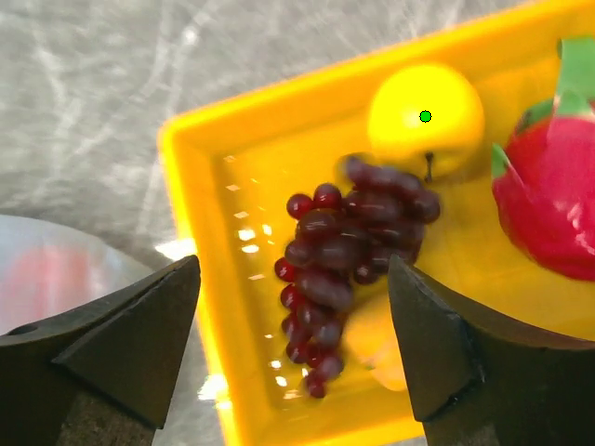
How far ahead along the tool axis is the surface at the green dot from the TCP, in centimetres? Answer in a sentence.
The forward offset of the surface at the green dot from the gripper's fingertips along the gripper's axis is 12.0cm.

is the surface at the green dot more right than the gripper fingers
Yes.

